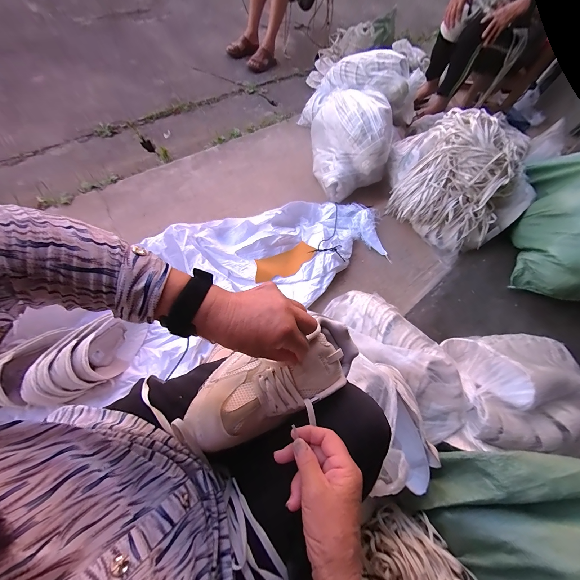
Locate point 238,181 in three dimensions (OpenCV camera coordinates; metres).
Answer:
(-0.248, -0.525, 1.247)

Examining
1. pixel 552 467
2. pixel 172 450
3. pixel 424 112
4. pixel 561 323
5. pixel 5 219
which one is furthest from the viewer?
pixel 424 112

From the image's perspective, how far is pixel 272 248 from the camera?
3.206ft

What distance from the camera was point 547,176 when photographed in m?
1.003

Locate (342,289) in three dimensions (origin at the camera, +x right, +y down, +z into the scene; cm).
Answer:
(18.7, -0.1, 92.2)

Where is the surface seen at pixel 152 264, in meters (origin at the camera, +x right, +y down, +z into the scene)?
(-0.131, -0.025, 0.246)

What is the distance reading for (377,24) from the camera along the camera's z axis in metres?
2.028

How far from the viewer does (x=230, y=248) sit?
0.995 meters

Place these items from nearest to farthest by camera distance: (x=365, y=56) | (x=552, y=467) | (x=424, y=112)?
(x=552, y=467) → (x=365, y=56) → (x=424, y=112)

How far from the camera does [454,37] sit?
3.966 ft

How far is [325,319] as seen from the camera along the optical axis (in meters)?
0.390

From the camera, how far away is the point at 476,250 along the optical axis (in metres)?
1.051

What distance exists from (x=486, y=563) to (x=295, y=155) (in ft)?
4.878

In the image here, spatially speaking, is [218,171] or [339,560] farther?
[218,171]

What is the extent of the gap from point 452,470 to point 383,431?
1.199 feet

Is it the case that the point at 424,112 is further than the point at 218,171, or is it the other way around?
the point at 424,112

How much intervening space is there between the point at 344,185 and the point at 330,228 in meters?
0.218

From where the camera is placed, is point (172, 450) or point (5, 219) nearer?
point (5, 219)

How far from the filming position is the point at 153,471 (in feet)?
0.880

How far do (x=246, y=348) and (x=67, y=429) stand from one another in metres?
0.173

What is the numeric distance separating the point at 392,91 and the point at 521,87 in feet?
2.776

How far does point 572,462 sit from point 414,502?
30.3cm

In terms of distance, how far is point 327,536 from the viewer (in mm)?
221
